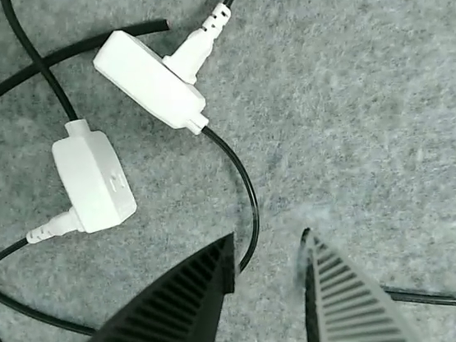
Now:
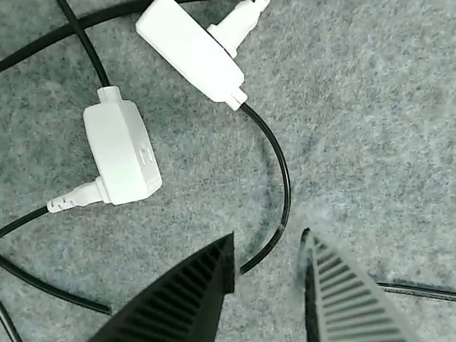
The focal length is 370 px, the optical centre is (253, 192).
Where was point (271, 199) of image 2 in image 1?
[243, 216]
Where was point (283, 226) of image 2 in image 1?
[255, 243]
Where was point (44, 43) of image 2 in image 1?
[15, 81]
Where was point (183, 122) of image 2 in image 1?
[152, 148]
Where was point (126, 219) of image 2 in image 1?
[106, 243]
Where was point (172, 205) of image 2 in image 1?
[148, 227]
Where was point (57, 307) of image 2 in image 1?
[47, 333]
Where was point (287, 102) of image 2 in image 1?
[250, 122]
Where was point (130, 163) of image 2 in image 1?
[100, 192]
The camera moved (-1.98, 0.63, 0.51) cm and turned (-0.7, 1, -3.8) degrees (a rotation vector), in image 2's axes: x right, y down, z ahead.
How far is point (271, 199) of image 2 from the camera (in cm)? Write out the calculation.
Same point in image 1: (243, 216)
Lens distortion: small
Corrected for the turn = (243, 216) rotated by (0.7, -1, 3.8) degrees = (235, 211)
Parallax in x = 235 - 271 = -36 px
Pixels from centre = 235 - 253 = -18 px
Depth = (focal length * move right - pixels from centre * move ahead) / parallax = (370 * (-1.98) - (-18) * 0.51) / (-36) = (-732.6 - (-9.18)) / (-36) = -723.42 / (-36) = 20.1 cm
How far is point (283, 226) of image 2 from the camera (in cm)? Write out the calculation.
Same point in image 1: (255, 243)
Lens distortion: small
Corrected for the turn = (255, 243) rotated by (0.7, -1, 3.8) degrees = (245, 238)
Parallax in x = 245 - 283 = -38 px
Pixels from centre = 245 - 253 = -8 px
Depth = (focal length * move right - pixels from centre * move ahead) / parallax = (370 * (-1.98) - (-8) * 0.51) / (-38) = (-732.6 - (-4.08)) / (-38) = -728.52 / (-38) = 19.2 cm
